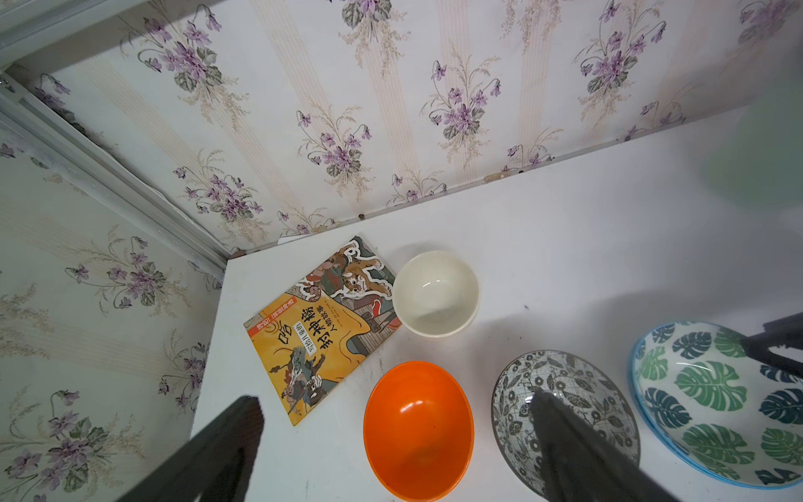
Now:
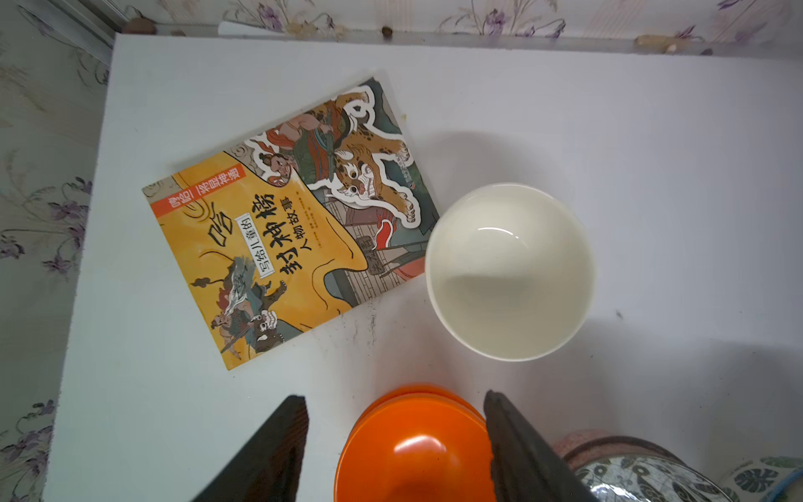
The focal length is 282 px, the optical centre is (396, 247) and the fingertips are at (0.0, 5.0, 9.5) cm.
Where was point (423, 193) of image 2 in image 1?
[392, 279]
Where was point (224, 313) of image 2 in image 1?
[289, 385]
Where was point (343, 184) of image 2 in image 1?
[349, 289]
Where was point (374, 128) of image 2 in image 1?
[360, 257]
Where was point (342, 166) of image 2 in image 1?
[347, 280]
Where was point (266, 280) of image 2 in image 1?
[312, 356]
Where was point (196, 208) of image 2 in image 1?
[271, 326]
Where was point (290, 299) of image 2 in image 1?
[328, 364]
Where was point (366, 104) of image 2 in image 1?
[355, 248]
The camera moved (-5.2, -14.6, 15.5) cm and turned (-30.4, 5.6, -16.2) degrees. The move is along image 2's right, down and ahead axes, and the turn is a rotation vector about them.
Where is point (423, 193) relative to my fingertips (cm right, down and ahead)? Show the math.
In image 1: (392, 279)
Lens distortion: small, but non-square pixels can throw off triangulation
Estimated depth ≈ 25.5 cm
Right of the camera ≈ 2.4 cm
Down from the camera ≈ -4.6 cm
From the fingertips = (right, down, depth) - fingertips = (2.4, -4.6, 25.5) - (0.0, 5.0, 9.5) = (2.4, -9.6, 16.0) cm
Is that point where the fingertips would close? no
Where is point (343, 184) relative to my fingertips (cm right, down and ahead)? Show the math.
In image 1: (349, 289)
Lens distortion: small, but non-square pixels can throw off triangulation
Estimated depth ≈ 25.7 cm
Right of the camera ≈ -4.8 cm
Down from the camera ≈ -5.4 cm
From the fingertips = (right, down, depth) - fingertips = (-4.8, -5.4, 25.7) - (0.0, 5.0, 9.5) = (-4.8, -10.4, 16.2) cm
Is that point where the fingertips would close? no
